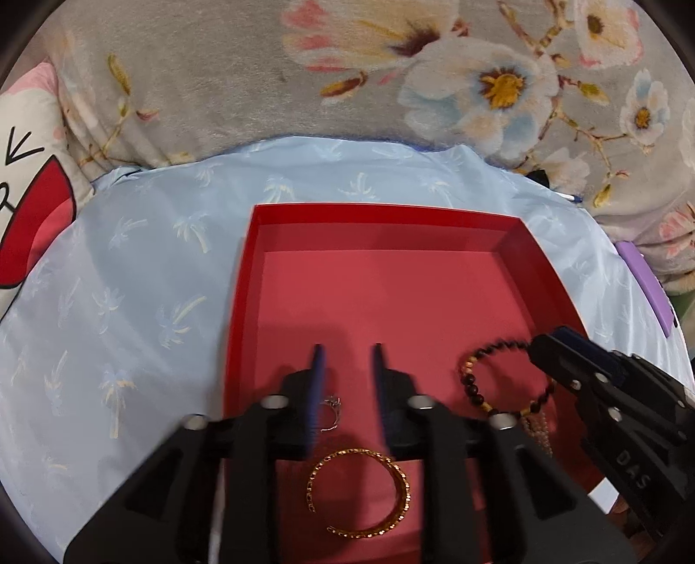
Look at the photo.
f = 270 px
How far away does the point at (369,433) sit from the point where this was shot? A rough figure will do.
14 centimetres.
Taking depth into account, what's the distance between the point at (186,209) and the point at (233,307)? A rough figure will do.
16 centimetres.
Depth reading at the point at (359,406)? A rough figure will do.
15 centimetres.
Which one is deeper in the image, the point at (416,181) or the point at (349,232)?
The point at (416,181).
Along the viewing direction, how far away is the point at (358,132)? A rough figure will do.
31 centimetres.
